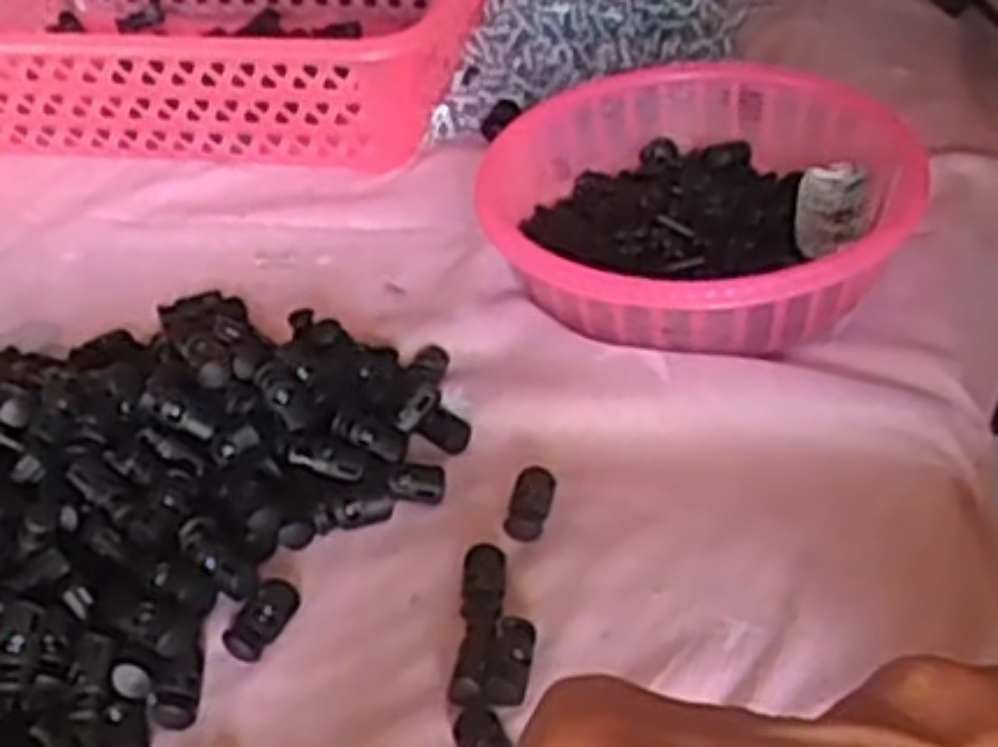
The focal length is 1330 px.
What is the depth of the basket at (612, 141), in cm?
53.8
